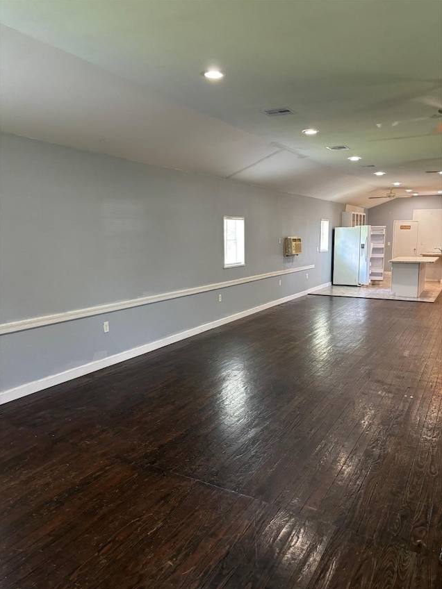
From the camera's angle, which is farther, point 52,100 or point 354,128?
point 354,128

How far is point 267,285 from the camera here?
8000 mm

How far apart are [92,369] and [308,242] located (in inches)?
265

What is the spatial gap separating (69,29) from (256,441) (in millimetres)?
2847

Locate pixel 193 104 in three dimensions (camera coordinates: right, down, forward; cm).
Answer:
(-25, -171, 359)

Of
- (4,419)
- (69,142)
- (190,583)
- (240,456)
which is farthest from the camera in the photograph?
(69,142)

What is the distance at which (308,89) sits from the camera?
3204 millimetres

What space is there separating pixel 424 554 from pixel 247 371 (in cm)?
260

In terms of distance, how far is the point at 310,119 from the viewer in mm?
4096

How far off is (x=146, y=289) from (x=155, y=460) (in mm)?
2651

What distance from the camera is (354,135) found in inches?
188

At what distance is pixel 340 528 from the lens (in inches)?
78.8

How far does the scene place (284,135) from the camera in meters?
4.76

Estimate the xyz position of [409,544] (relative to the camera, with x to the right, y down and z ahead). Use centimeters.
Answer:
(89, 119, 189)

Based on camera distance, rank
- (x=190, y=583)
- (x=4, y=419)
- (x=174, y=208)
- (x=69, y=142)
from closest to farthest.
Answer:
(x=190, y=583) → (x=4, y=419) → (x=69, y=142) → (x=174, y=208)

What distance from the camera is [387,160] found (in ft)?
21.5

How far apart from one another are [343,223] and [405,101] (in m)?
8.46

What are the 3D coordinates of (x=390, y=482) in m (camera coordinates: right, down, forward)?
(1.01, 1.12, 2.38)

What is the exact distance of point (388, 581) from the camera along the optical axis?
5.52 feet

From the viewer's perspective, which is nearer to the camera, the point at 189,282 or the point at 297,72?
the point at 297,72

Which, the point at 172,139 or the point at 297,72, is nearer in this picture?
the point at 297,72

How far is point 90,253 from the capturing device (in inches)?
165

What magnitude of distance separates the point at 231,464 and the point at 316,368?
6.92 ft
